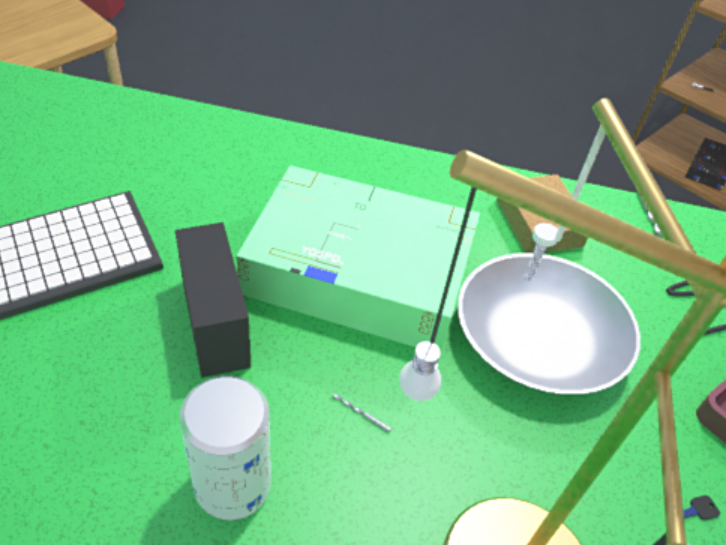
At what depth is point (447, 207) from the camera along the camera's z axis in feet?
2.510

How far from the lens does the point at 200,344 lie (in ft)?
2.043

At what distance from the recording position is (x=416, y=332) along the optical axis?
694 mm

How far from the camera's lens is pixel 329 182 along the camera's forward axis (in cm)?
77.7

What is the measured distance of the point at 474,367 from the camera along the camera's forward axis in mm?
702

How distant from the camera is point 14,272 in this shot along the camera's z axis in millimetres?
706

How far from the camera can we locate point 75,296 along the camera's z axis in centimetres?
71.0

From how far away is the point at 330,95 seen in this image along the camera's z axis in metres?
2.212

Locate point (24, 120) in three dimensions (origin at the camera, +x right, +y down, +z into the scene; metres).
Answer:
(-0.462, -0.207, 0.904)

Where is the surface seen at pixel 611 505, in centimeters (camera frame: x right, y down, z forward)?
(20.9, 19.8, 62.0)

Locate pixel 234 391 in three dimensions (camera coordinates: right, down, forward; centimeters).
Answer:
(-9.7, 8.9, 51.6)

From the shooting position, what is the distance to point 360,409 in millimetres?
653
